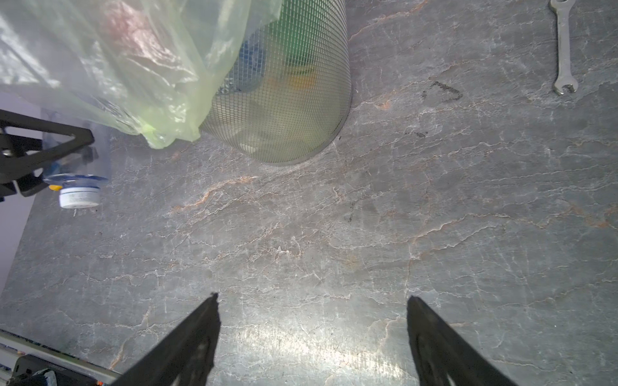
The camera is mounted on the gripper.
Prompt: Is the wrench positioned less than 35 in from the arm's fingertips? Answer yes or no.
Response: yes

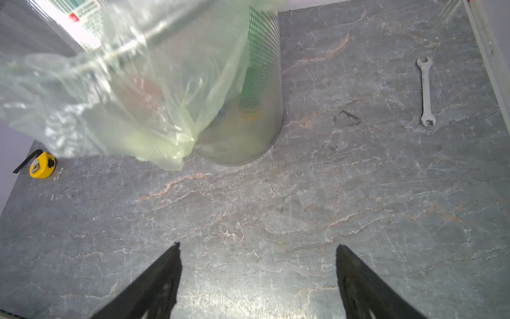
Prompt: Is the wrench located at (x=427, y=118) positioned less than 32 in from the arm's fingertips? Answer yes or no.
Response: yes

